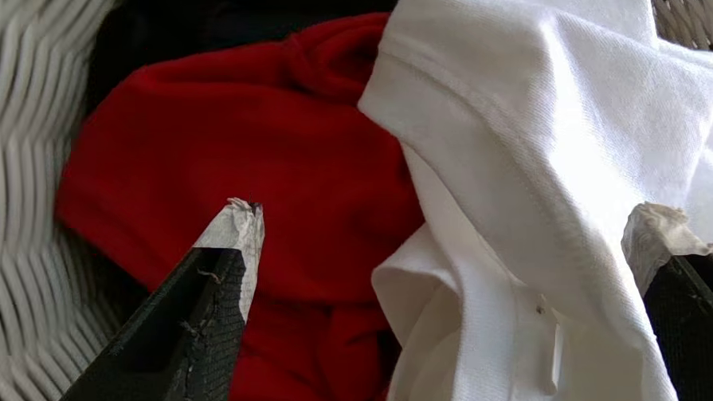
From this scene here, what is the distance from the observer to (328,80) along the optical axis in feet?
0.628

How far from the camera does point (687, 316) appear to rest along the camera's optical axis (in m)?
0.085

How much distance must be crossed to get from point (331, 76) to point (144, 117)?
0.075m

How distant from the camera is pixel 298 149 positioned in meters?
0.198

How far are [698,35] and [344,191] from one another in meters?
0.194

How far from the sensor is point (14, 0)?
0.175m

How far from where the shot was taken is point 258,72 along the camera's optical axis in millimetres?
202

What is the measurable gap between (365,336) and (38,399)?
0.380ft

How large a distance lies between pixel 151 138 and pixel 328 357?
0.108 metres

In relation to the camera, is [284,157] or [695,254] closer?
[695,254]

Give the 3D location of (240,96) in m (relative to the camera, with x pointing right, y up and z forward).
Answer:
(-0.042, 0.038, 0.201)

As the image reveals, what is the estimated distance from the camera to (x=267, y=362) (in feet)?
0.662

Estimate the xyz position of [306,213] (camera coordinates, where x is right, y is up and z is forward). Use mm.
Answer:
(-18, -5, 196)

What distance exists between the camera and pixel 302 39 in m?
0.198

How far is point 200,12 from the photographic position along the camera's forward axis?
22.5cm

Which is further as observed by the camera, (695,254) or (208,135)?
(208,135)
